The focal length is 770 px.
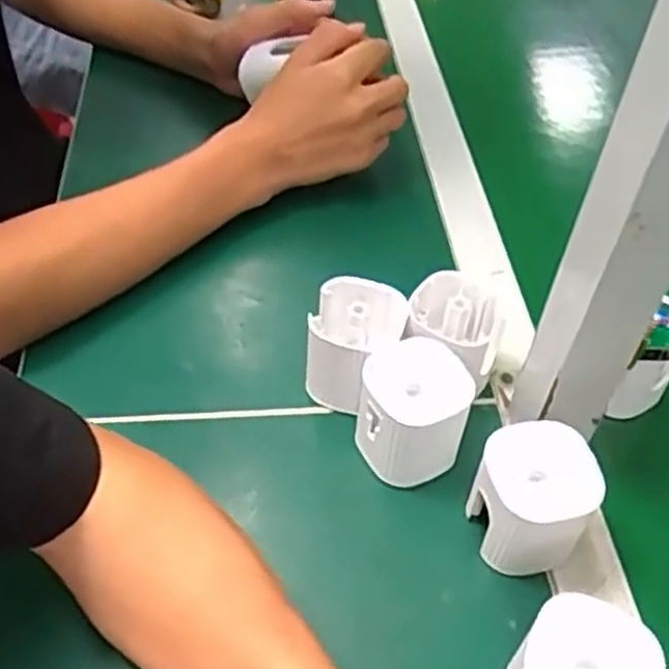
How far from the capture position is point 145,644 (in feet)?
1.083

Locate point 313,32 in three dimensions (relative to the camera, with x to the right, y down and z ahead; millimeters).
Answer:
(-17, -248, 640)

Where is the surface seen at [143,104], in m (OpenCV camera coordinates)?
(-0.182, -0.219, 0.743)

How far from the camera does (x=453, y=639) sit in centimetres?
38.8

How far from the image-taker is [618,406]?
19.29 inches

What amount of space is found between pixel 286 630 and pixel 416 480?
137mm

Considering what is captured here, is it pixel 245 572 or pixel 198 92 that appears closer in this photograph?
pixel 245 572

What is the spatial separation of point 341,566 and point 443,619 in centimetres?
6.0

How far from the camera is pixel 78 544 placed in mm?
337

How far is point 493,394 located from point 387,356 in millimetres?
99

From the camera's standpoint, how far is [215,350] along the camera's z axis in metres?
0.582

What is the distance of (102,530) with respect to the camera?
336mm

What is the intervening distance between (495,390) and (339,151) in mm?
220

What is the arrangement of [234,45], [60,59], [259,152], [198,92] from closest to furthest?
[259,152], [234,45], [198,92], [60,59]

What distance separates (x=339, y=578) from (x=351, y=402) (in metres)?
0.103

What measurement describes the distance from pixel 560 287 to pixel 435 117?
0.329m

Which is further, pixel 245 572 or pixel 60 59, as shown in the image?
pixel 60 59

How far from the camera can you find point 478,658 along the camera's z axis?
0.382 m

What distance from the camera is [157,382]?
1.832ft

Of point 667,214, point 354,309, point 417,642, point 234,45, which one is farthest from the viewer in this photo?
point 234,45

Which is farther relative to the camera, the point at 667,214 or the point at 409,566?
the point at 409,566

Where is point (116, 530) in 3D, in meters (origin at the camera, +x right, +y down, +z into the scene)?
(-0.094, 0.085, 0.336)

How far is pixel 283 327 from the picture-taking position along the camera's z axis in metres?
0.600
